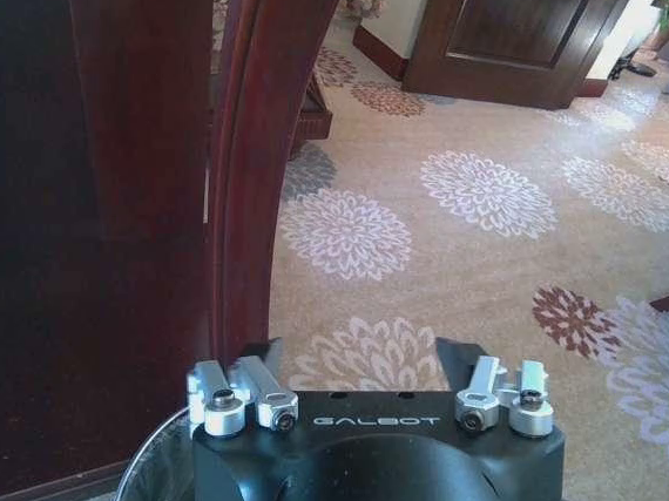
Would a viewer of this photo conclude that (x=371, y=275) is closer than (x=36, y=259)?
No

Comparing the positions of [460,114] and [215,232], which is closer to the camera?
[215,232]

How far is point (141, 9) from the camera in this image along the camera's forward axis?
23.83 inches

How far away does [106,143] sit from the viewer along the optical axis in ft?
2.332

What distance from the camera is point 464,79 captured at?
1.906m

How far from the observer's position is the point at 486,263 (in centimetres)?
115.1

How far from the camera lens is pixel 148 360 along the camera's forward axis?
67.7cm

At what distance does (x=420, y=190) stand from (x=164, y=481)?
1.050 metres

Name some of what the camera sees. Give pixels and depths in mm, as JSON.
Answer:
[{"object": "curved bench leg", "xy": [256, 149], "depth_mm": 409}]

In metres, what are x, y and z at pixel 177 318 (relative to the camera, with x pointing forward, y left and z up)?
(0.742, 0.252, -0.110)

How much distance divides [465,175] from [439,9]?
0.703 m

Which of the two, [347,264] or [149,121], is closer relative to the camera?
[149,121]

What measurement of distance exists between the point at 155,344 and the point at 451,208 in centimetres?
89.3

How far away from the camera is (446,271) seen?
3.588 ft

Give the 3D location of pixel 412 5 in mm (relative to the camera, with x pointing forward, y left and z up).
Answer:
(1813, -312, 983)

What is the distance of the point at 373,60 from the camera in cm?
208.9

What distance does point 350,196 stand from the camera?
1.234m

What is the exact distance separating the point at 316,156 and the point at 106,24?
0.791 meters
